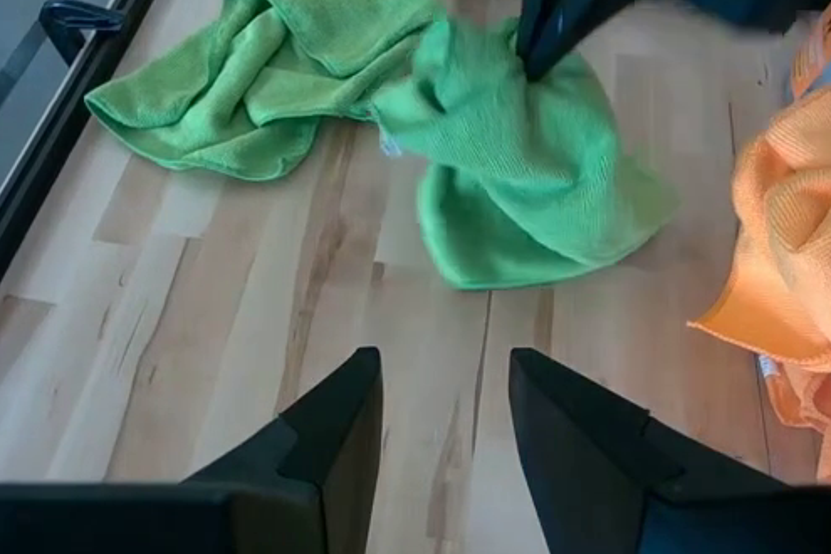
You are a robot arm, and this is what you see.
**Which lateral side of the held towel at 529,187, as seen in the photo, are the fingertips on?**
left

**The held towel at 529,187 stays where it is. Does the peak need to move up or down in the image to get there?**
down

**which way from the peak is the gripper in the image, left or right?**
left

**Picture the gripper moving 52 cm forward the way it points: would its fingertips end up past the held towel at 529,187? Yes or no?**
yes

